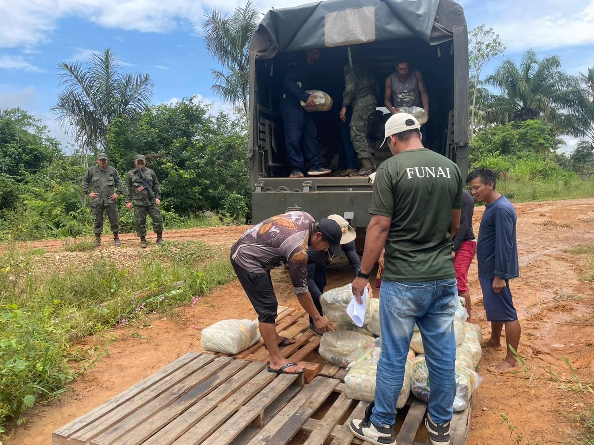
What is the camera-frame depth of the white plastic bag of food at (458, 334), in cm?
287.3
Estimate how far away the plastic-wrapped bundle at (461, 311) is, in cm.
314.5
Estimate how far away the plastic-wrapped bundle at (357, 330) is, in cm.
314.3
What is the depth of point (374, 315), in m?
3.06
